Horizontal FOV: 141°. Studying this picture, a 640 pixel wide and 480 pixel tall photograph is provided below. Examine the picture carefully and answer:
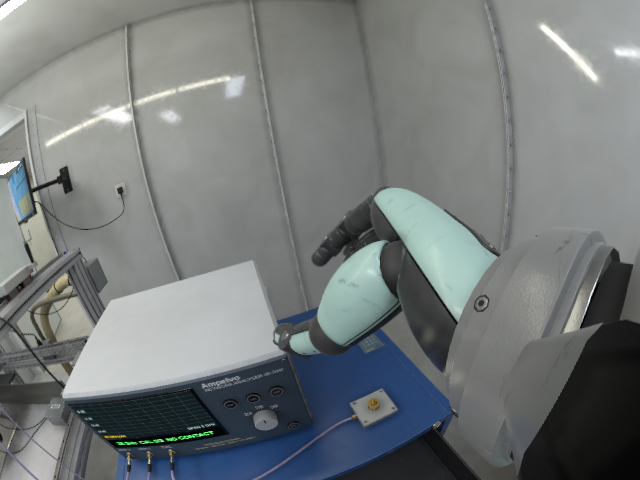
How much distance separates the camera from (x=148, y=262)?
1506 millimetres

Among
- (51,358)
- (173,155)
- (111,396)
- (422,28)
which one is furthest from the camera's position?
(173,155)

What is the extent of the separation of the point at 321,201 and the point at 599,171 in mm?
1640

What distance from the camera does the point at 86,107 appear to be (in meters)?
1.03

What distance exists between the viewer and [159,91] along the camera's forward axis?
47.45 inches

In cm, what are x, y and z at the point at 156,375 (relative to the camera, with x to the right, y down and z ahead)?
(-22.5, 18.7, 27.3)

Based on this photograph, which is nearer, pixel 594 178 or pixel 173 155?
pixel 594 178

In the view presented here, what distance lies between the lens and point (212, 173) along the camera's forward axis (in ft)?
4.93

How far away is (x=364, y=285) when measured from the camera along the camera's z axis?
0.09 metres

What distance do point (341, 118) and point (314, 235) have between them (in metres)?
0.87

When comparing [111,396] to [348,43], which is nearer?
[111,396]

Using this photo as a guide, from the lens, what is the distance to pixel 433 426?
0.34 m

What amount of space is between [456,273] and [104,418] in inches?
19.24

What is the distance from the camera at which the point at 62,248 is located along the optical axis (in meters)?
1.20

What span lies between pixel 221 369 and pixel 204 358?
0.04m

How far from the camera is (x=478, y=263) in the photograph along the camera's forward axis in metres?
0.06

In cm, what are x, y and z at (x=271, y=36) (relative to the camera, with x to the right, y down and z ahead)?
(-32.0, -134.3, 132.2)

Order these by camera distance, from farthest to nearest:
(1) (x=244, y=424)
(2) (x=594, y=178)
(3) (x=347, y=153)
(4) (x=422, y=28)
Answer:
(3) (x=347, y=153)
(4) (x=422, y=28)
(2) (x=594, y=178)
(1) (x=244, y=424)

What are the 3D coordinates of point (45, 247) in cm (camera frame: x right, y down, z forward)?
(-553.9, 15.1, 311.2)

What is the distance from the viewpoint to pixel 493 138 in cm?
93.6

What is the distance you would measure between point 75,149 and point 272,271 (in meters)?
1.69

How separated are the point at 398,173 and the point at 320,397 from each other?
160.4 cm
